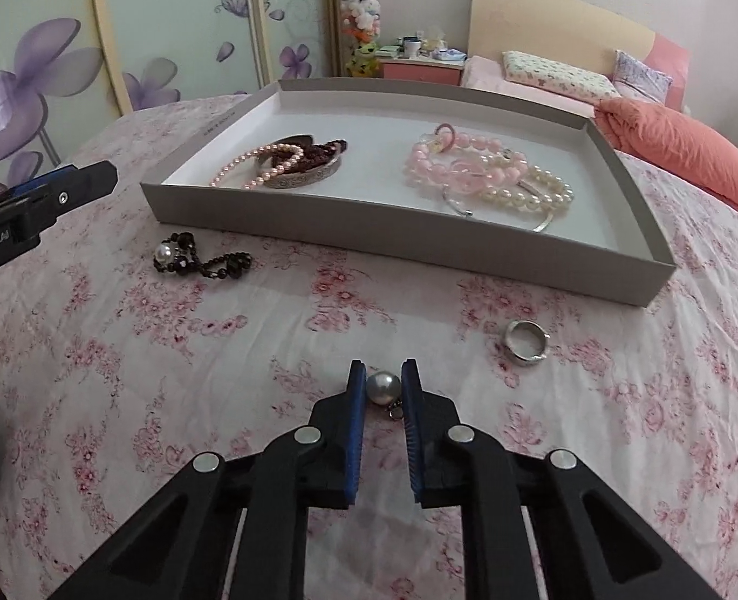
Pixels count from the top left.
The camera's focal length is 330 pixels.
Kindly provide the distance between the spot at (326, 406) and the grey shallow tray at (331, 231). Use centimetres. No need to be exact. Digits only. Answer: 9
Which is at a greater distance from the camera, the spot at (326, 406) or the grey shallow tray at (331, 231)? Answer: grey shallow tray at (331, 231)
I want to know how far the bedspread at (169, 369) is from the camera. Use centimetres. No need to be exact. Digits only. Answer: 13
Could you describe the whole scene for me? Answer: A dark gripper reaches over a bed or similar surface covered with a pale, pink-flowered cloth. Several pieces of jewellery lie around, some of them loose and some in a shallow box with a white inside. Behind it are pillows, a headboard, a small bedside cabinet and panels decorated with purple flowers.
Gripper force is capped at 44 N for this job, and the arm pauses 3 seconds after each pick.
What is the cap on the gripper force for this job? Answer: The gripper force is capped at 44 N.
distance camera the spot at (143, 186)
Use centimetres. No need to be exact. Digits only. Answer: 17
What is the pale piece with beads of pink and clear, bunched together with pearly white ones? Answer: It looks like a beaded bracelet.
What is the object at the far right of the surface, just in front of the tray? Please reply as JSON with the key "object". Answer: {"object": "silver ring-shaped piece of jewellery"}
